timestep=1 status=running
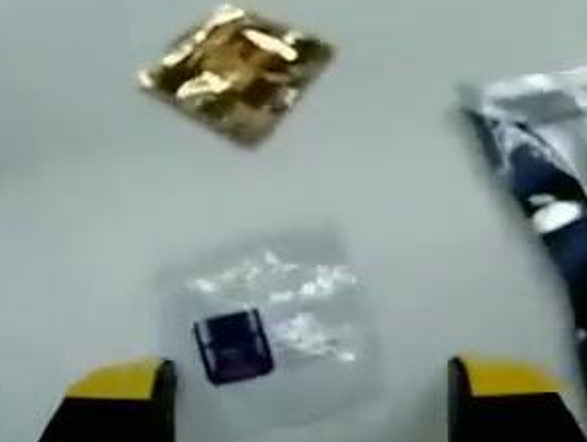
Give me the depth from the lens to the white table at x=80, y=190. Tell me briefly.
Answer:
About 148 mm.
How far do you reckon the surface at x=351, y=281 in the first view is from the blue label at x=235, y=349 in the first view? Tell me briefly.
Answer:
Around 43 mm, point to point.
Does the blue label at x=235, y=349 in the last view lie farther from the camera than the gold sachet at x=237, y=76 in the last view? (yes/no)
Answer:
No
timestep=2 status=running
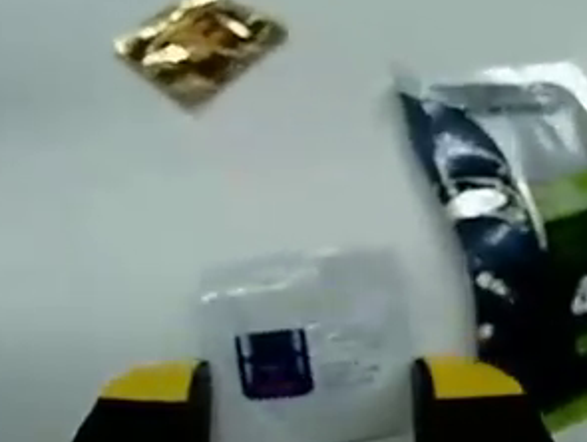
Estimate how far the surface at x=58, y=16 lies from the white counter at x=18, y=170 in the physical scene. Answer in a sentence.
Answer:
I'd say 108 mm.
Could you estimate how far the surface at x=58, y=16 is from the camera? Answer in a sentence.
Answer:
Its depth is about 203 mm.
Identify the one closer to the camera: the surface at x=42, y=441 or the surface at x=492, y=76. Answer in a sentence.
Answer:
The surface at x=42, y=441 is closer to the camera.
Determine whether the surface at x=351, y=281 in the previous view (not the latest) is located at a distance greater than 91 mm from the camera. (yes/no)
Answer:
Yes
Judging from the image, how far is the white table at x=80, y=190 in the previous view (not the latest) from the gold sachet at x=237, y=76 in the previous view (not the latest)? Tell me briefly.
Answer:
Somewhere around 79 mm.
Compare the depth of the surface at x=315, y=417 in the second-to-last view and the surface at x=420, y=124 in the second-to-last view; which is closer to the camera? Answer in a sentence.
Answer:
The closer one is the surface at x=315, y=417 in the second-to-last view.
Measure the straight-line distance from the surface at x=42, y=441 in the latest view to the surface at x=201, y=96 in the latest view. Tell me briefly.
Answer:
155 mm
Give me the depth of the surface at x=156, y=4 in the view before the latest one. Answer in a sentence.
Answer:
It's roughly 187 mm from the lens.
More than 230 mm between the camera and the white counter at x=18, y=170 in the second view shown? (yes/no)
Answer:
No
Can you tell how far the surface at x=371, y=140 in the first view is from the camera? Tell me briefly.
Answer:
Looks like 159 mm.
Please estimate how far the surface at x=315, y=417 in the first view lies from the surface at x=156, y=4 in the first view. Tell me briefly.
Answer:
~198 mm
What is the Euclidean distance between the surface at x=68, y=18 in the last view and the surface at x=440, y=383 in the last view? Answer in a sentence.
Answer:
They're about 253 mm apart.
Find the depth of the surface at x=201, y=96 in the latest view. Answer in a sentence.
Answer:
The depth is 174 mm.
